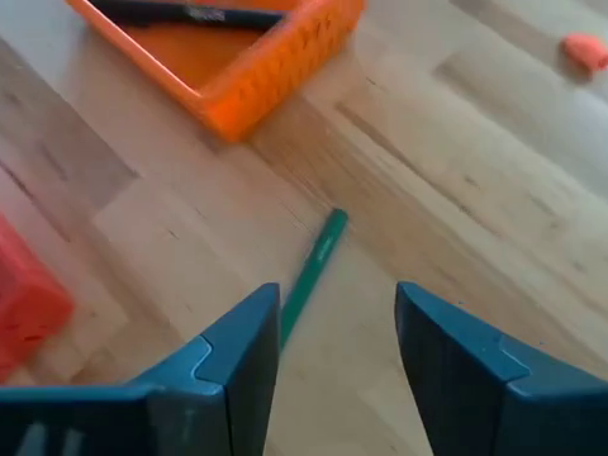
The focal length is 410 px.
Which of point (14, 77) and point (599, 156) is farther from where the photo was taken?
point (14, 77)

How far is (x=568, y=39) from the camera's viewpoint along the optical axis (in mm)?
203

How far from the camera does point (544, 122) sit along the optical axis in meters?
0.19

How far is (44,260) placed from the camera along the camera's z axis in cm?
18.1

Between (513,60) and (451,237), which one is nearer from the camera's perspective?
(451,237)

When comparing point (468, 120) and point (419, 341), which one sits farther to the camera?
point (468, 120)

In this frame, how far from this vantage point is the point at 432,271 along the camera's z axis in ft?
0.56

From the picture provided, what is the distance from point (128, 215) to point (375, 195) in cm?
11.2

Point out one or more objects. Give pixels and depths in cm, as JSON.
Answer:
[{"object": "green pencil", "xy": [312, 269], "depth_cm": 17.2}]

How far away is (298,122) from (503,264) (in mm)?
112

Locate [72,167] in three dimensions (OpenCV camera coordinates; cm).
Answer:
(-11.1, -2.9, 19.6)

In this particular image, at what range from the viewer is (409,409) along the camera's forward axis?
153 millimetres

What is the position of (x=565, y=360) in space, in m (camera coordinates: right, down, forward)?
(0.101, 0.051, 0.156)

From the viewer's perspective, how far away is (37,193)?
192mm

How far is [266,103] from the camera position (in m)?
0.19

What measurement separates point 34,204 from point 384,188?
16.2cm

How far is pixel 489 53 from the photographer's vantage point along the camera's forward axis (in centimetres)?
20.5

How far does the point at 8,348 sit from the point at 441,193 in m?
0.18
